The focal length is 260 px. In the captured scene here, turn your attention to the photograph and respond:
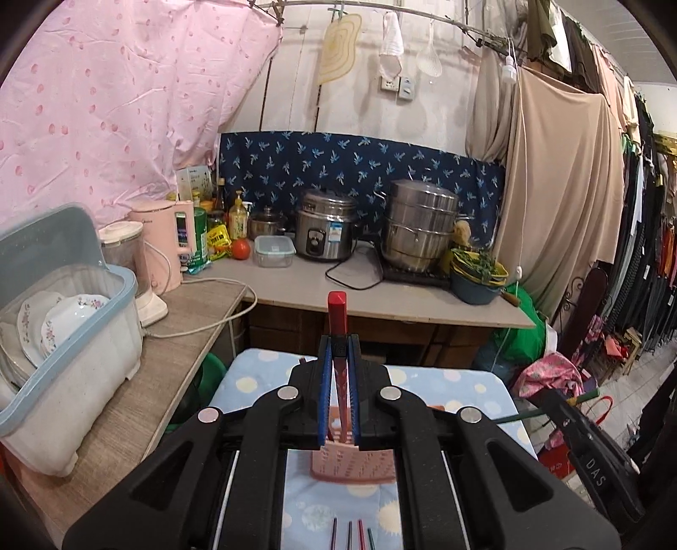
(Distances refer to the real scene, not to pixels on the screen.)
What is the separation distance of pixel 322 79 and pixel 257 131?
38.9cm

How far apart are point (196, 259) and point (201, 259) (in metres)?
0.018

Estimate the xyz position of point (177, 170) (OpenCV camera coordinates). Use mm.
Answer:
(-678, -437, 878)

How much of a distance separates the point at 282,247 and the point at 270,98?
32.10 inches

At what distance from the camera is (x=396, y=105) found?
1.092 m

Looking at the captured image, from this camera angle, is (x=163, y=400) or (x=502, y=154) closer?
(x=163, y=400)

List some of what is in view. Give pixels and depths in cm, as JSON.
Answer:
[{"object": "red chopstick", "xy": [337, 305], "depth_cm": 10.8}, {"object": "pink holder", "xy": [353, 467], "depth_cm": 29.4}]

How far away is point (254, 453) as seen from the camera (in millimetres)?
50

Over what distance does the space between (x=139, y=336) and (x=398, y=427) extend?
478mm

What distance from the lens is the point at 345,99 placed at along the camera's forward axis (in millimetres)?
1082

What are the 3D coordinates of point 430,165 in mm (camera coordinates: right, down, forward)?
(435, -519, 1107)

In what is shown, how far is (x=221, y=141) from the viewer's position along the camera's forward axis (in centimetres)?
106.8

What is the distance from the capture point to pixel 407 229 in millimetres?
884

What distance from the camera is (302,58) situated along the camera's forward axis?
3.194 feet

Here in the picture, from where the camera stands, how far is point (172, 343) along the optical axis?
459 mm

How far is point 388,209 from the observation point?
947 millimetres

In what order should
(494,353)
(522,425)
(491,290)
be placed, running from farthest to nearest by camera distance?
(494,353) → (491,290) → (522,425)

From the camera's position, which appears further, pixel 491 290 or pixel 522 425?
pixel 491 290
